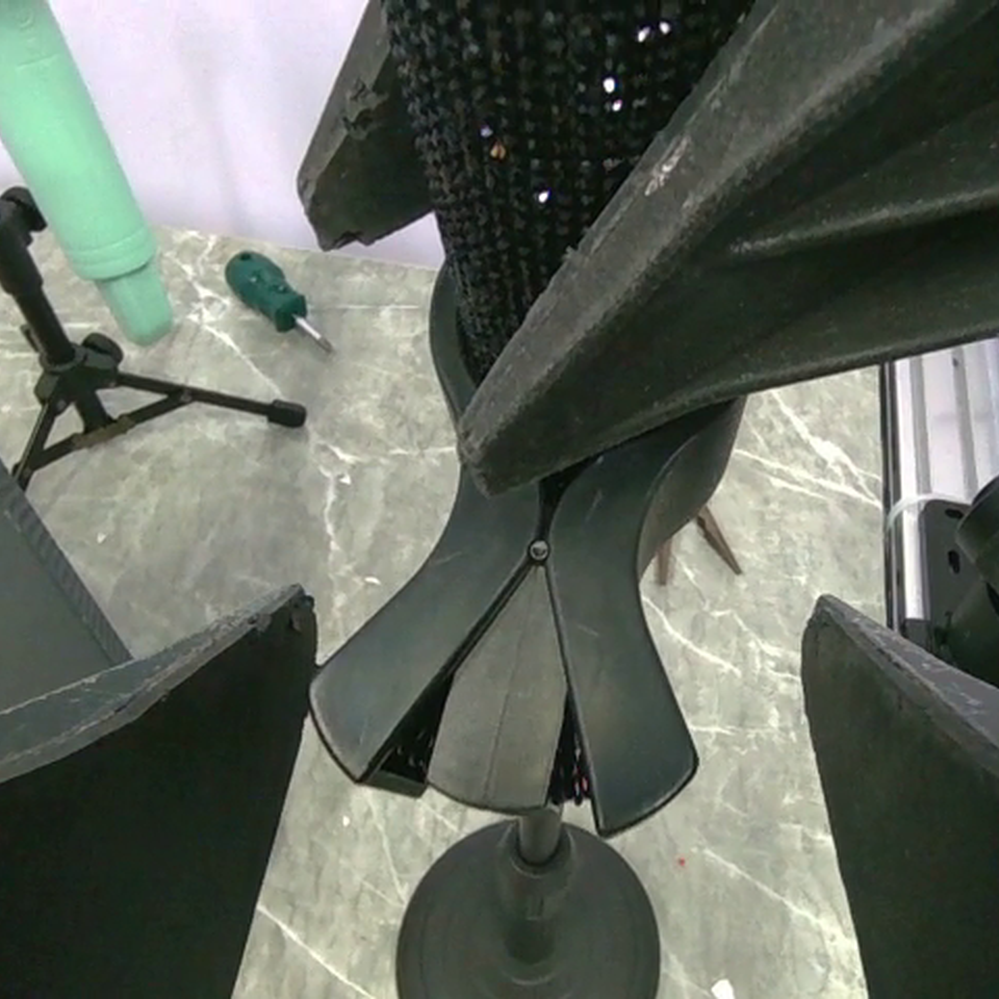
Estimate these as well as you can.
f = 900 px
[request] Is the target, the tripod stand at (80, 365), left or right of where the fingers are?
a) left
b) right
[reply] a
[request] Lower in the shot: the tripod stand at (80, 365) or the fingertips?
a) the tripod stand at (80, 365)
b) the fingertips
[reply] b
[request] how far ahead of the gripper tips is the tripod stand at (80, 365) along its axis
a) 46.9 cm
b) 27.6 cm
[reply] b
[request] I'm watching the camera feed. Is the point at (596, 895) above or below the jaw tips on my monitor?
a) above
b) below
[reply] b
